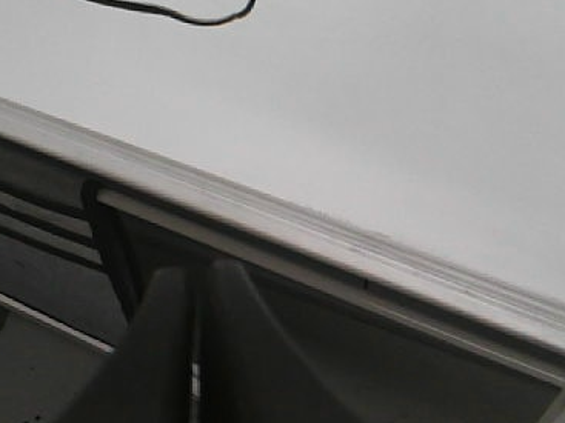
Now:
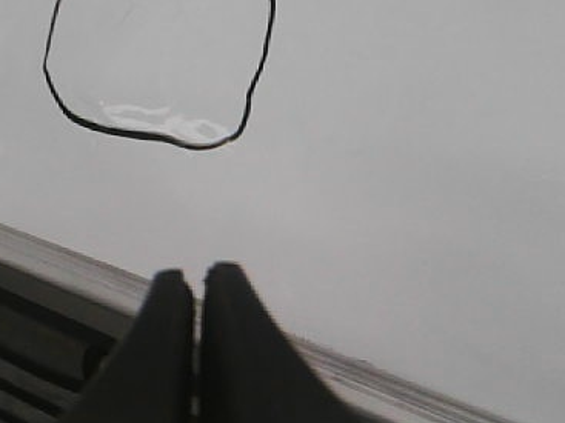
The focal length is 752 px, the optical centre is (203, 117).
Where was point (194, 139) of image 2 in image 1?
[198, 13]
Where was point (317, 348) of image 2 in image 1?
[334, 221]
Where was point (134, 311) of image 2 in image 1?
[146, 185]
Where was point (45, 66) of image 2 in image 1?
out of view
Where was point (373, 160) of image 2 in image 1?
[396, 45]
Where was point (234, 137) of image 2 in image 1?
[243, 14]
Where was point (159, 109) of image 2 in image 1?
out of view
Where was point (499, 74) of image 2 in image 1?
out of view
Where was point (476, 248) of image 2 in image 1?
[500, 136]
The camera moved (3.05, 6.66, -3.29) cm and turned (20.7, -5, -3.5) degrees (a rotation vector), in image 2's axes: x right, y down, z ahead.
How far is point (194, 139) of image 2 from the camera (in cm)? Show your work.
Same point in image 1: (198, 13)
Lens distortion: small
Corrected for the turn = (198, 13) rotated by (-20.7, 5, 3.5) degrees = (263, 290)
Parallax in y = 290 - 139 = 151 px
Pixels from centre = 290 - 117 = 173 px
Depth = (focal length · move down - pixels from centre · move ahead) / parallax = (752 · 6.66 - 173 · (-3.29)) / 151 = (5008.32 - (-569.17)) / 151 = 5577.49 / 151 = 36.9 cm
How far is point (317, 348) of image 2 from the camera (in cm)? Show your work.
Same point in image 1: (334, 221)
Lens distortion: small
Corrected for the turn = (334, 221) rotated by (-20.7, 5, 3.5) degrees = (409, 544)
Parallax in y = 544 - 348 = 196 px
Pixels from centre = 544 - 117 = 427 px
Depth = (focal length · move down - pixels from centre · move ahead) / parallax = (752 · 6.66 - 427 · (-3.29)) / 196 = (5008.32 - (-1404.83)) / 196 = 6413.15 / 196 = 32.7 cm
